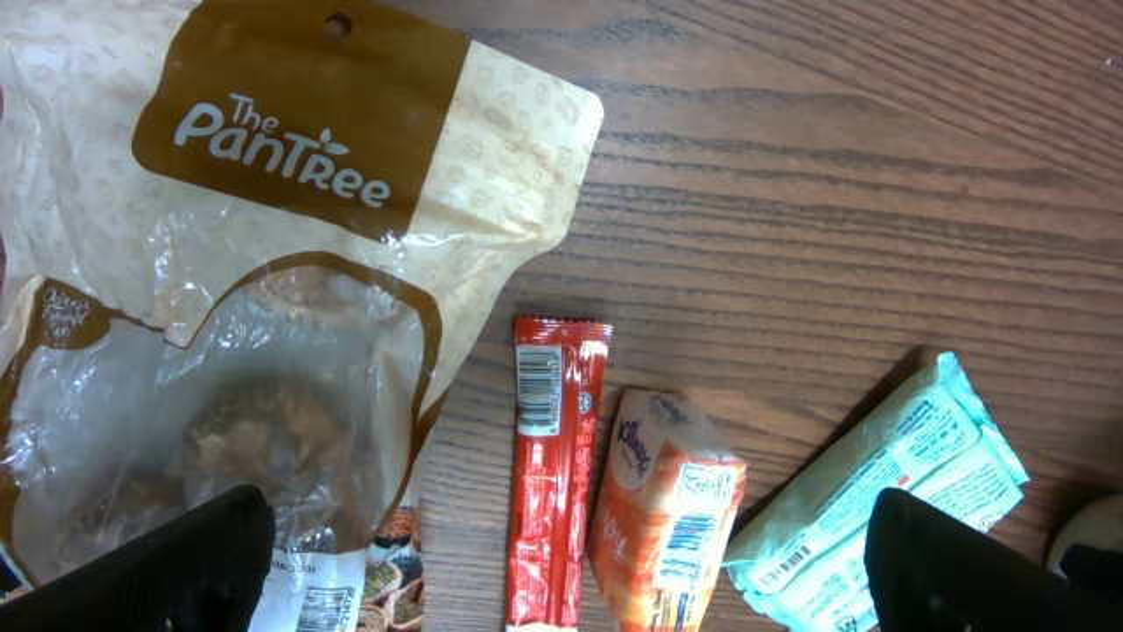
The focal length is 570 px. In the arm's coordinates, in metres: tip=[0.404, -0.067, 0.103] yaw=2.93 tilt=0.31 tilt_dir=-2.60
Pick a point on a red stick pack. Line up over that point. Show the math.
Red stick pack: pixel (558, 344)
Going straight down, the gripper lands at: (487, 339)
Error right in the image ≈ 0.024 m
Error up in the image ≈ -0.001 m
Image right, in the arm's axes = (cos(yaw), sin(yaw)) = (cos(2.93), sin(2.93)) = (-0.978, 0.210)
Image up, in the arm's axes = (-sin(yaw), cos(yaw)) = (-0.210, -0.978)
Move = error right · image right + error up · image up = 0.024 · (-0.978, 0.210) + (-0.001) · (-0.210, -0.978) = (-0.023, 0.006) m
Target = tip + move = (0.404, -0.067) + (-0.023, 0.006) = (0.381, -0.061) m
Distance to move = √((-0.023)² + 0.006²) = 0.024 m
Lined up already (within 0.02 m)? 0.024 ≥ 0.02, so no
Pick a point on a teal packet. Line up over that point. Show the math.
Teal packet: pixel (925, 448)
Going straight down, the gripper lands at: (487, 339)
Error right in the image ≈ 0.170 m
Error up in the image ≈ -0.047 m
Image right, in the arm's axes = (cos(yaw), sin(yaw)) = (cos(2.93), sin(2.93)) = (-0.978, 0.210)
Image up, in the arm's axes = (-sin(yaw), cos(yaw)) = (-0.210, -0.978)
Move = error right · image right + error up · image up = 0.170 · (-0.978, 0.210) + (-0.047) · (-0.210, -0.978) = (-0.156, 0.082) m
Target = tip + move = (0.404, -0.067) + (-0.156, 0.082) = (0.248, 0.015) m
Distance to move = √((-0.156)² + 0.082²) = 0.176 m
Lined up already (within 0.02 m)? 0.176 ≥ 0.02, so no
